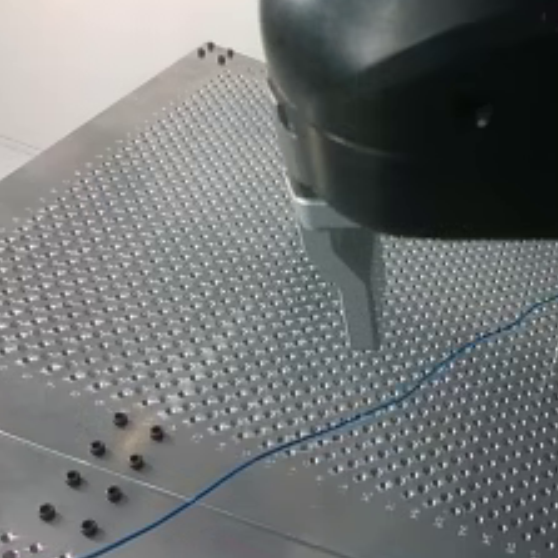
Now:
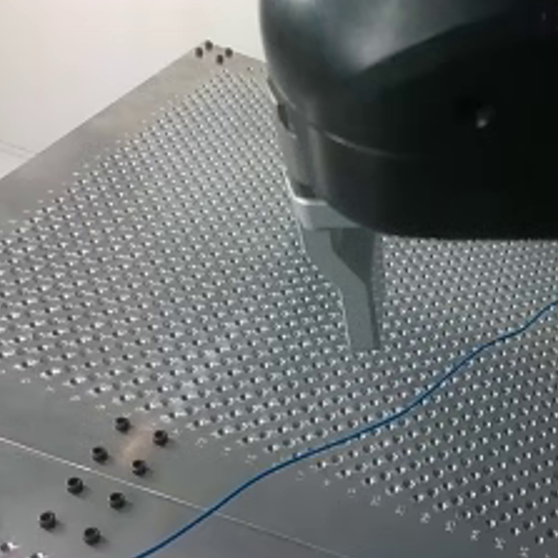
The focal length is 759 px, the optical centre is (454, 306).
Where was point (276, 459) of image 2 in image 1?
[268, 454]
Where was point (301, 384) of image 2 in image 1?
[296, 382]
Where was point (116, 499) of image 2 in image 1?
[113, 492]
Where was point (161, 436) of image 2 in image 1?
[158, 431]
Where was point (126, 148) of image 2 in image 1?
[127, 148]
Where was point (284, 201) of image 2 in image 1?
[282, 201]
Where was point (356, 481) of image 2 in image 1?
[348, 478]
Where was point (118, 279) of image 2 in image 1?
[118, 276]
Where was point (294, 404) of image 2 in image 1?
[288, 401]
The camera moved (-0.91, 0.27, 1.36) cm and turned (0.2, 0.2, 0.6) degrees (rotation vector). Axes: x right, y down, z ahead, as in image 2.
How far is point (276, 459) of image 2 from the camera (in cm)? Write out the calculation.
Same point in image 1: (268, 454)
Lens distortion: small
With the camera's turn undone = (268, 454) rotated by (-0.2, -0.2, -0.6) degrees = (267, 459)
Disparity in x = 267 - 276 = -9 px, too small to triangulate
Estimated depth: about 58.4 cm
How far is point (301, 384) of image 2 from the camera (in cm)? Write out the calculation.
Same point in image 1: (296, 382)
Lens distortion: small
With the camera's turn undone = (296, 382) rotated by (-0.2, -0.2, -0.6) degrees = (294, 386)
Disparity in x = 294 - 301 = -7 px, too small to triangulate
Estimated depth: about 64.9 cm
